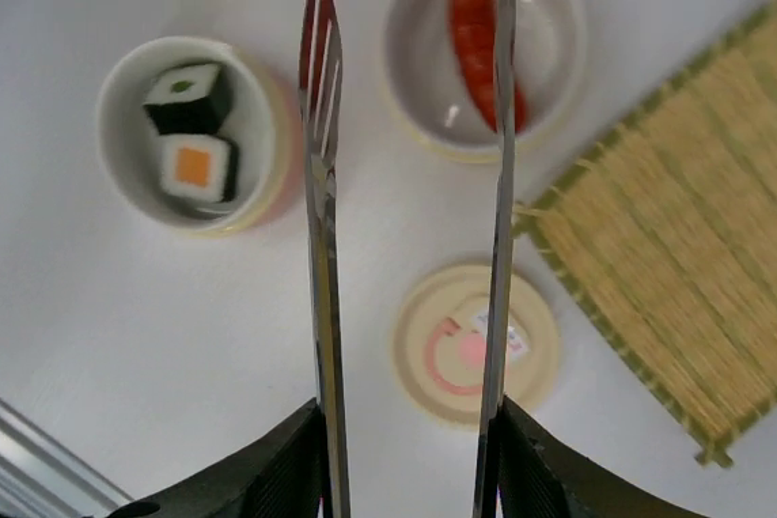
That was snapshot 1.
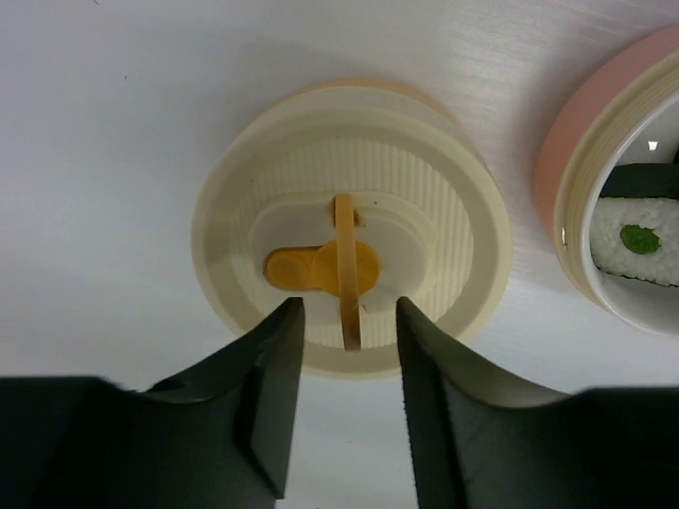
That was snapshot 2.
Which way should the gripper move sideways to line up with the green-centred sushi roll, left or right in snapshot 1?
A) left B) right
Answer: A
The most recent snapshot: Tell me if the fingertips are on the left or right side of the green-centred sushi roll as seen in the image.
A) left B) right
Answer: A
